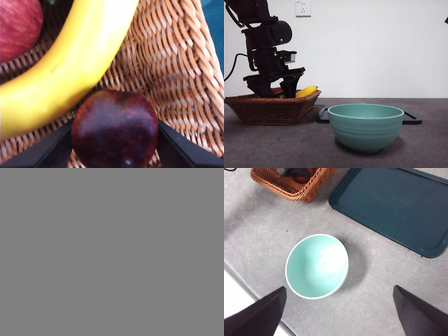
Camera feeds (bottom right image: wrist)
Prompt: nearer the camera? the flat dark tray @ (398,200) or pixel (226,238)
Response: That would be the flat dark tray @ (398,200).

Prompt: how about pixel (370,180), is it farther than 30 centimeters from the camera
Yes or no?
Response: yes

